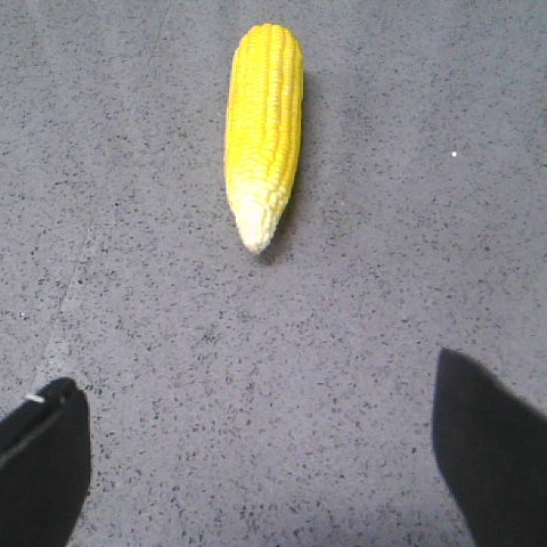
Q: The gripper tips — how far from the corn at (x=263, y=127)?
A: Roughly 243 millimetres.
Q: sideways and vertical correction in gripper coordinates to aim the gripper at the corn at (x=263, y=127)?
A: Right: 1 millimetre, up: 28 millimetres.
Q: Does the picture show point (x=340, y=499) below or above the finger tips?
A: Point (x=340, y=499) appears below the finger tips in the picture.
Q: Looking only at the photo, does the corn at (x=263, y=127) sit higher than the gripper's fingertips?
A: Yes.
